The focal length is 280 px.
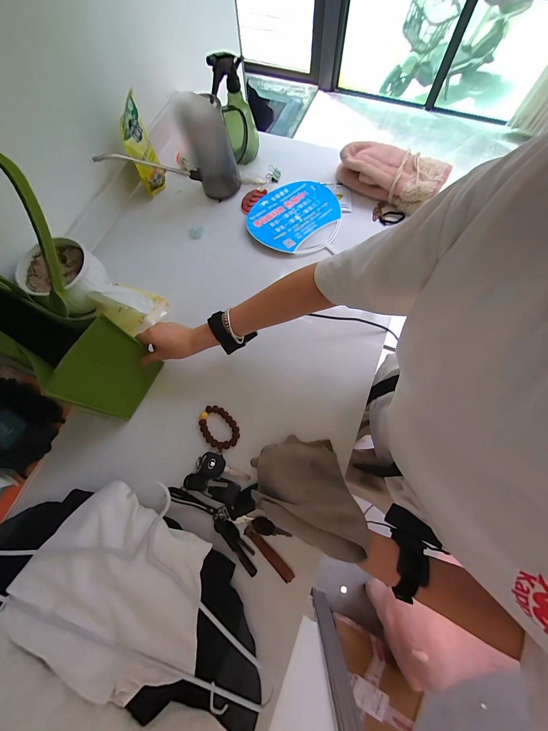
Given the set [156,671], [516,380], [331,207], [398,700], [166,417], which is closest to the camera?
[516,380]

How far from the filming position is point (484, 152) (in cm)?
202.2

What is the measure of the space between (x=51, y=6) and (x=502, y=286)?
1.674 m

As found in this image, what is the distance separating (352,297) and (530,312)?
6.59 inches

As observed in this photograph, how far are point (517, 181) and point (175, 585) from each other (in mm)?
541

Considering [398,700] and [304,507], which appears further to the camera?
[398,700]

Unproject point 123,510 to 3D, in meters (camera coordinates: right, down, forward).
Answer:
(-0.223, 0.215, 0.411)

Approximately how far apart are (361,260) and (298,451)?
0.305m

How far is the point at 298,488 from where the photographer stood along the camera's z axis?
41.1cm

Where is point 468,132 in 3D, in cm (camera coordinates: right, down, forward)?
(139.3, -166.9, 198.8)

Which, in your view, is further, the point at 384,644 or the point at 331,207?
the point at 384,644

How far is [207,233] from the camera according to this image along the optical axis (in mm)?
652

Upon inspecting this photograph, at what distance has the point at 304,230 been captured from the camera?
2.131ft

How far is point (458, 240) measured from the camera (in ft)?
0.716

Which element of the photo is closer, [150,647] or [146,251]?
[150,647]

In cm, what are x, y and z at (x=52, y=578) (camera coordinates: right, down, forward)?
(-30.4, 29.2, 37.9)

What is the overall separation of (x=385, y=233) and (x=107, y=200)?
0.687m

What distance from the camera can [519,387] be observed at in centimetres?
20.0

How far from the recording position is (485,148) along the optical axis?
2005 mm

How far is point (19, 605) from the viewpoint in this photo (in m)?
0.373

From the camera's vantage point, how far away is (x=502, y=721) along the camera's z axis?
1051 millimetres

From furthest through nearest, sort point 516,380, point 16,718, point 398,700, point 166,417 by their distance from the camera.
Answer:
point 398,700, point 166,417, point 16,718, point 516,380

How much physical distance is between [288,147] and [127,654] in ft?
3.542
